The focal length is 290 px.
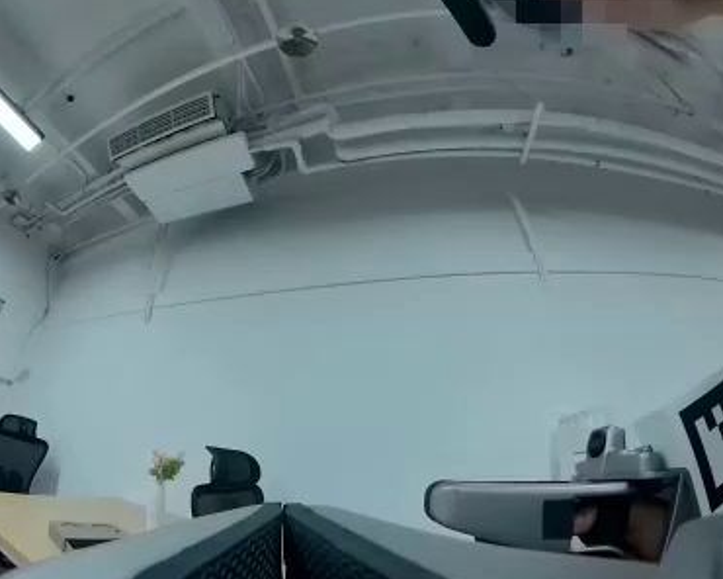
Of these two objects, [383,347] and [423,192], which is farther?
[423,192]

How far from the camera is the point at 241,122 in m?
1.834

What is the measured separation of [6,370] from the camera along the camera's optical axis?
4.880ft

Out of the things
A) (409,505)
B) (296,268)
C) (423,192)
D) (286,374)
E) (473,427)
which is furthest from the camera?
(423,192)

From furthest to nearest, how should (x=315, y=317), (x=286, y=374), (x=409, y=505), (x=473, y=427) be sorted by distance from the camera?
(x=315, y=317)
(x=286, y=374)
(x=473, y=427)
(x=409, y=505)

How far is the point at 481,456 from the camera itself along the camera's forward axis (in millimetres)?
1214

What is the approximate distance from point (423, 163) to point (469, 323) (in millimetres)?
1337

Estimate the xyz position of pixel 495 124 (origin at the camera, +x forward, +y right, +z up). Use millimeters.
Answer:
(1632, 767, 927)

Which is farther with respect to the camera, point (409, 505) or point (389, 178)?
point (389, 178)

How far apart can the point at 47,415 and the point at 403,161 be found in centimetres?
360.8

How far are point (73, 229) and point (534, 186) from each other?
413.7cm

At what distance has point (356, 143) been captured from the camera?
5.731 ft

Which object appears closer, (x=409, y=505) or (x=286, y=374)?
(x=409, y=505)

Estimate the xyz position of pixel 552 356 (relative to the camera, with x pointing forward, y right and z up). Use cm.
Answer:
(144.2, 98.4, -29.5)

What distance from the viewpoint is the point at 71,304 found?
2.043 metres

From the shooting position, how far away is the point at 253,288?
183.3 centimetres

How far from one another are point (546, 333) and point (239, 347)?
5.563 ft

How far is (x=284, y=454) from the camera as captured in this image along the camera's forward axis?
4.140ft

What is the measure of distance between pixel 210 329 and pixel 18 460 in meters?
1.780

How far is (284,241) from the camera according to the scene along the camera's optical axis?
202.1 centimetres

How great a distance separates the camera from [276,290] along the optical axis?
1806 mm

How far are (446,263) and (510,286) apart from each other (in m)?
0.380

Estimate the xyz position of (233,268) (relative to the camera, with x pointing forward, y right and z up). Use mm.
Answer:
(1946, -871, 169)
